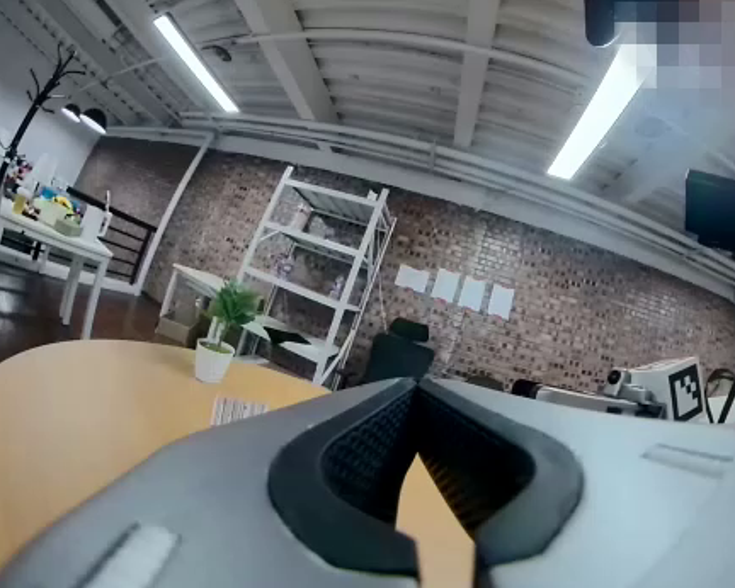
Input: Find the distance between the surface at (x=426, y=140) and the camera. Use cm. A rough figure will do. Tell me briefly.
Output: Measured from the camera, the surface at (x=426, y=140) is 246 centimeters away.
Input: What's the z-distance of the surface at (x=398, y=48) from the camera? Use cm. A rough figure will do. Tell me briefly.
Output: Looking through the camera, the surface at (x=398, y=48) is about 149 centimeters away.
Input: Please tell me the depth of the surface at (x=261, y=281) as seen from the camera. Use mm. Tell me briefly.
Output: Looking through the camera, the surface at (x=261, y=281) is about 2831 millimeters away.
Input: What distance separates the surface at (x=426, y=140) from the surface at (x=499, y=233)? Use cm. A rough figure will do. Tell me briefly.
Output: The surface at (x=426, y=140) and the surface at (x=499, y=233) are 133 centimeters apart.
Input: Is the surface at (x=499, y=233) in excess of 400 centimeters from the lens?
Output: no
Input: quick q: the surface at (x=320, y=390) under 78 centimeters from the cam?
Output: no
